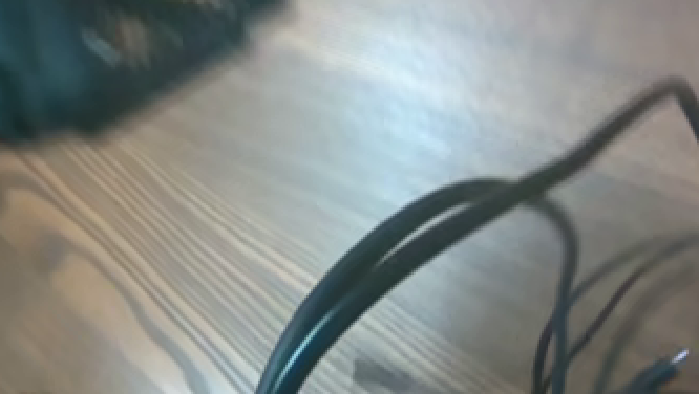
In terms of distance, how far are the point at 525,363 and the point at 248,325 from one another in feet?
0.614

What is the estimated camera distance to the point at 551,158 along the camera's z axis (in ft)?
1.343

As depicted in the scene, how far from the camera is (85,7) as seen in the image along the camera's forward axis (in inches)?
7.11

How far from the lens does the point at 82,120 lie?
18.0 cm

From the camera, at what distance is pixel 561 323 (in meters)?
0.378

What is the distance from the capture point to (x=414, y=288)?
16.58 inches

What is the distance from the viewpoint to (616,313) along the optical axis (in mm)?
368

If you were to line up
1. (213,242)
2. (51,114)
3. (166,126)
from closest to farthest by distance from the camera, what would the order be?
(51,114) < (213,242) < (166,126)

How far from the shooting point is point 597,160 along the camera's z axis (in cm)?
39.7

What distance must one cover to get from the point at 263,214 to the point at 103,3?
0.315 m

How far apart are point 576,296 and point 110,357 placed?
1.152 ft

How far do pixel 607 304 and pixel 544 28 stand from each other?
170mm

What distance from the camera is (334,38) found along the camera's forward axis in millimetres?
510

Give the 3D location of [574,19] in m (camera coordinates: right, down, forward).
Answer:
(0.128, -0.102, 0.429)

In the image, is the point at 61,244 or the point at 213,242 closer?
the point at 213,242

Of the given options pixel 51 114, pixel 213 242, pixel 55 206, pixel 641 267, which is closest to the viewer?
pixel 51 114

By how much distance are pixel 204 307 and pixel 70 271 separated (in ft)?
0.538

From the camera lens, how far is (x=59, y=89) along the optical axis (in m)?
0.175

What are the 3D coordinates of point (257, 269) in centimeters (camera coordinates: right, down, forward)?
(-6.7, 5.2, 48.0)

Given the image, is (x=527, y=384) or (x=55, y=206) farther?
(x=55, y=206)

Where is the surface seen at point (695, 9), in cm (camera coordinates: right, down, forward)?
(18.0, -9.8, 39.9)

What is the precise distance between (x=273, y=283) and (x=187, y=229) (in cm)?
9.7

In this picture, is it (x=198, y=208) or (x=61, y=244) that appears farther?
(x=61, y=244)
